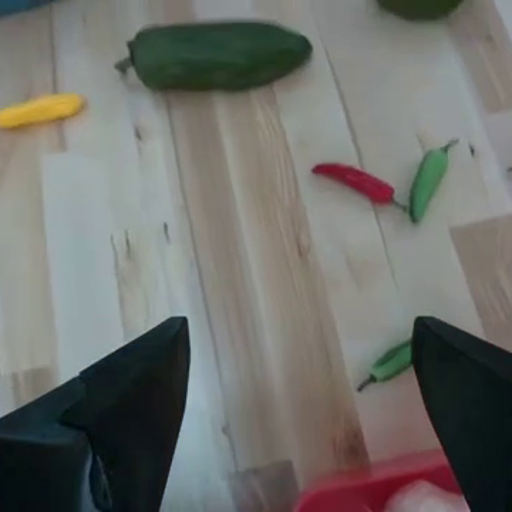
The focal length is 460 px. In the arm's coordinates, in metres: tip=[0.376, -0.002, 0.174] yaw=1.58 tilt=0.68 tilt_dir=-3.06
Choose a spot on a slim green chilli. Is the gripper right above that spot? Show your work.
Slim green chilli: at (435, 161)
Where the gripper would land: (295, 387)
Error right in the image ≈ 0.095 m
Error up in the image ≈ 0.139 m
Image right, in the arm's axes = (cos(yaw), sin(yaw)) = (cos(1.58), sin(1.58)) = (-0.009, 1.000)
Image up, in the arm's axes = (-sin(yaw), cos(yaw)) = (-1.000, -0.009)
Move = error right × image right + error up × image up = 0.095 × (-0.009, 1.000) + 0.139 × (-1.000, -0.009) = (-0.140, 0.094) m
Target = tip + move = (0.376, -0.002) + (-0.140, 0.094) = (0.236, 0.092) m
Length of the move = √((-0.140)² + 0.094²) = 0.169 m
Lined up (within 0.02 m)? 0.169 ≥ 0.02, so no
